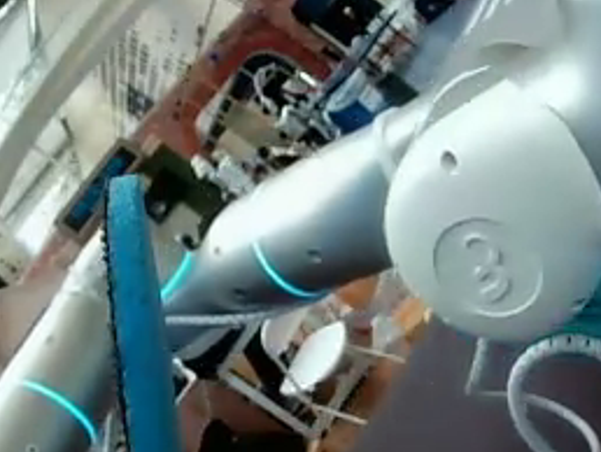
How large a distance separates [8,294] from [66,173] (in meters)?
2.17

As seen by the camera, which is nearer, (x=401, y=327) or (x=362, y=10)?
(x=401, y=327)

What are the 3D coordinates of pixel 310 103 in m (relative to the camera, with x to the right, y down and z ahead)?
(0.161, -1.354, 5.360)

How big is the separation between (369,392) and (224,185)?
3.46m

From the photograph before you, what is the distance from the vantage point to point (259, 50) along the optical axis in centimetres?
684.7

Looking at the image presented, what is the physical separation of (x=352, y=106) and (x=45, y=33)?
5.41 meters

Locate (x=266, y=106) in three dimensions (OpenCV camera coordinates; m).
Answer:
(-0.359, -1.474, 5.921)

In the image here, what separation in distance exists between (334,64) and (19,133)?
4.78m

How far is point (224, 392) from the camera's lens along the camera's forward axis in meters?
2.45

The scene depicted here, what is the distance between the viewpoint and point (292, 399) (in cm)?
252.1

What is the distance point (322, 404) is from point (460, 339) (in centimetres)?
181.8

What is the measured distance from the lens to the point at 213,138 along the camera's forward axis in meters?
6.66

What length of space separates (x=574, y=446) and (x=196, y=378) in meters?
2.28

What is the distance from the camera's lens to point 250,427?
7.997ft

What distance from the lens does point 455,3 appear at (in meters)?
6.31

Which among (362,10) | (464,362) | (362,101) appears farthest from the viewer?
(362,10)

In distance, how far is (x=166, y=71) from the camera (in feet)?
23.81

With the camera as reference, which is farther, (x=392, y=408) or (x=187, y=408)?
(x=187, y=408)

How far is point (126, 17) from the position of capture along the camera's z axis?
21.676 feet

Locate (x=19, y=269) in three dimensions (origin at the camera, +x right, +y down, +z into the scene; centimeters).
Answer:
(-437.1, 57.0, 678.7)

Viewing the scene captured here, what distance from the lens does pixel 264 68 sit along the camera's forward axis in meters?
6.46

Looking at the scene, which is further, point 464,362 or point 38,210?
point 38,210

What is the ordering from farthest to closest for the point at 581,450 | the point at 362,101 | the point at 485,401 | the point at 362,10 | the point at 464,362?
1. the point at 362,10
2. the point at 362,101
3. the point at 464,362
4. the point at 485,401
5. the point at 581,450
